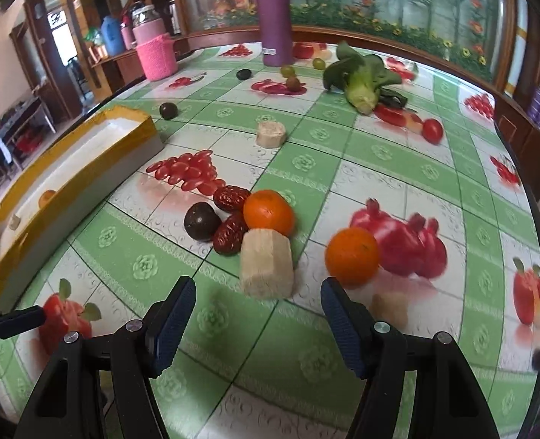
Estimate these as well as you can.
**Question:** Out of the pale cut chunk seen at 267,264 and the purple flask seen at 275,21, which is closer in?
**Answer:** The nearer to the camera, of the pale cut chunk seen at 267,264 and the purple flask seen at 275,21, is the pale cut chunk.

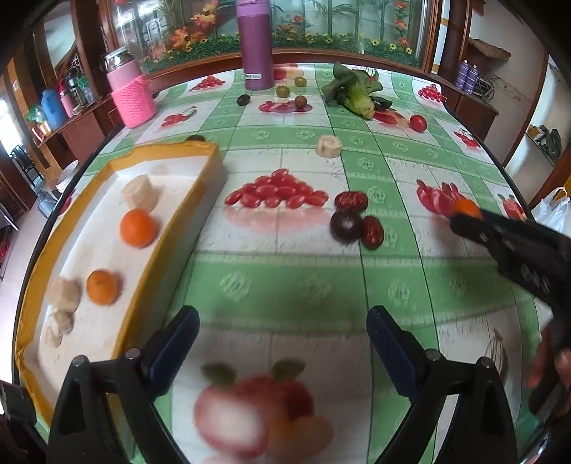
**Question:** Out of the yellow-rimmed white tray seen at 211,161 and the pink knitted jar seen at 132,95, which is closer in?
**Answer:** The nearer to the camera, of the yellow-rimmed white tray seen at 211,161 and the pink knitted jar seen at 132,95, is the yellow-rimmed white tray.

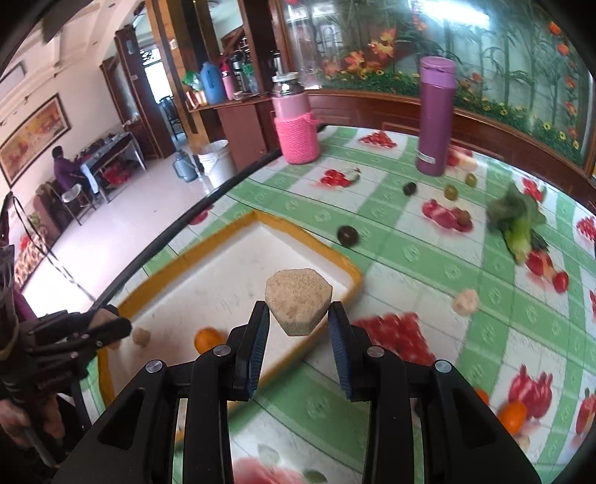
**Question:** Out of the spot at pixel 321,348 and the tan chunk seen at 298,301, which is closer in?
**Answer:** The nearer to the camera, of the spot at pixel 321,348 and the tan chunk seen at 298,301, is the tan chunk seen at 298,301.

